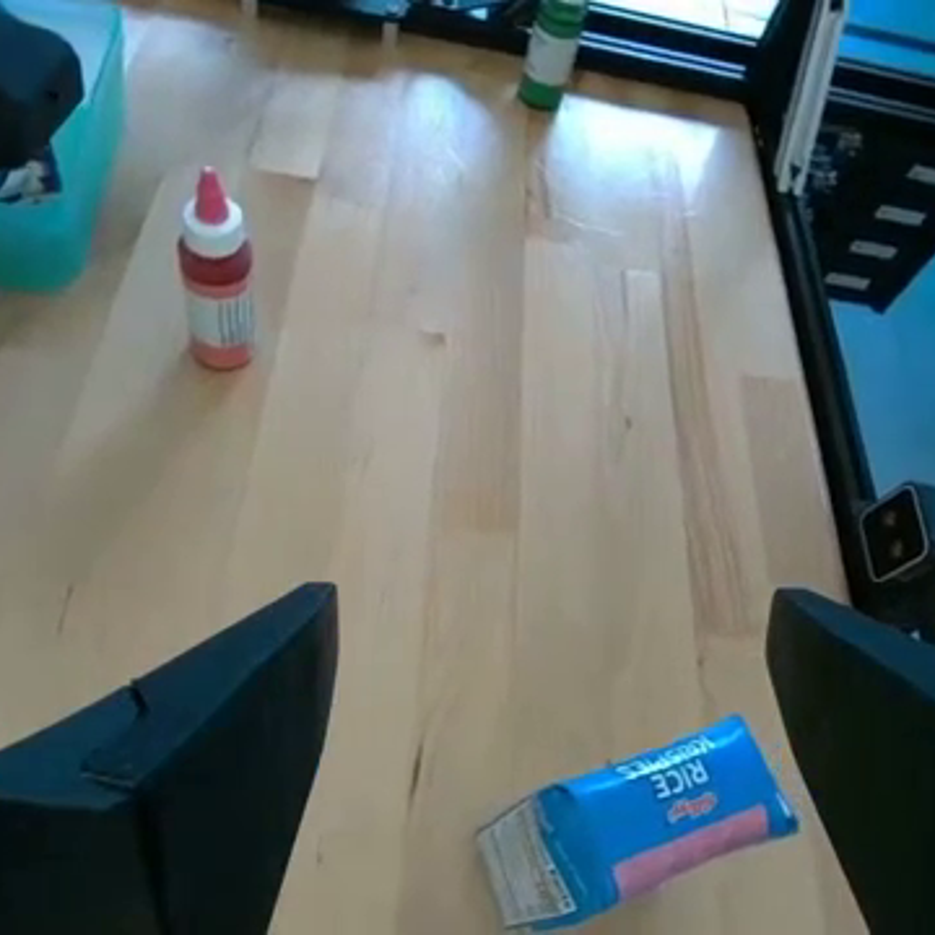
In the camera image, with column numbers increasing leftward, does the red-capped bottle at pixel 214,248 have a smaller or larger column number than the gripper?
larger

Want the red-capped bottle at pixel 214,248 closer to the image centre? Push it from which side, left or right?
left

The blue cereal box at pixel 676,806 would linger in the frame longest under a pan in which direction, right or left?
right

